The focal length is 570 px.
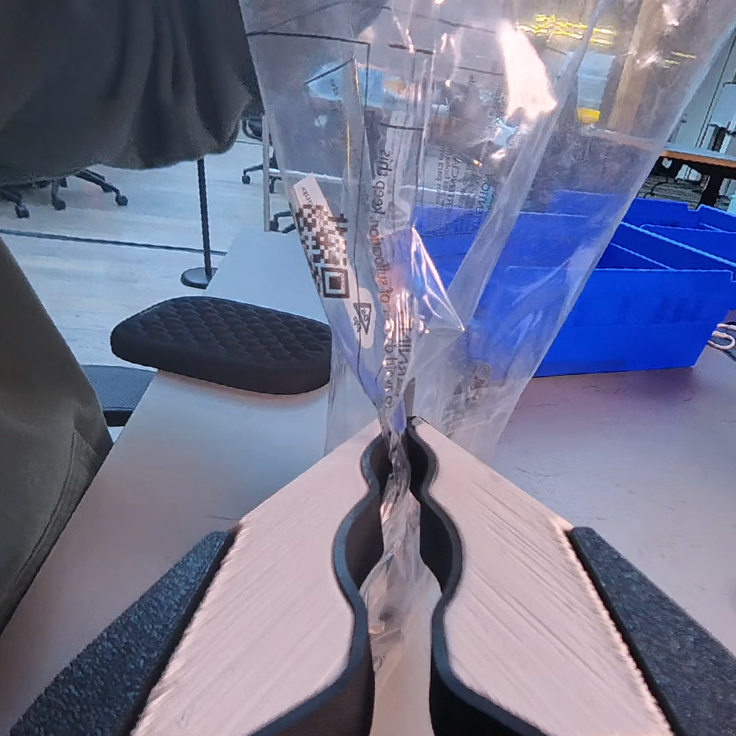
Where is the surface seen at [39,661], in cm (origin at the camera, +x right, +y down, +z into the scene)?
(-13.0, 11.9, 21.7)

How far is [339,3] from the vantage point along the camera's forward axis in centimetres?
13.1

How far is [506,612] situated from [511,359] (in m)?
0.083

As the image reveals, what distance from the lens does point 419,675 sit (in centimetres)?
22.1

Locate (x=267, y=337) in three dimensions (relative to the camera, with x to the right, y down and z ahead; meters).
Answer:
(-0.079, -0.018, 0.485)

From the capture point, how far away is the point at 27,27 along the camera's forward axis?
383mm

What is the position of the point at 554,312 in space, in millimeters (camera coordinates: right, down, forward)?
(49, -13, 148)

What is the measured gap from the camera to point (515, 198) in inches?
5.30

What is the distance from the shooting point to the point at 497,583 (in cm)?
7.9

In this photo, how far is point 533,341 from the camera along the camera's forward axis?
0.149 metres

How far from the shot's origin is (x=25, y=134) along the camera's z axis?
16.25 inches

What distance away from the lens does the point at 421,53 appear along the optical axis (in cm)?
12.9

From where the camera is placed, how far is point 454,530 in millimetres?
93
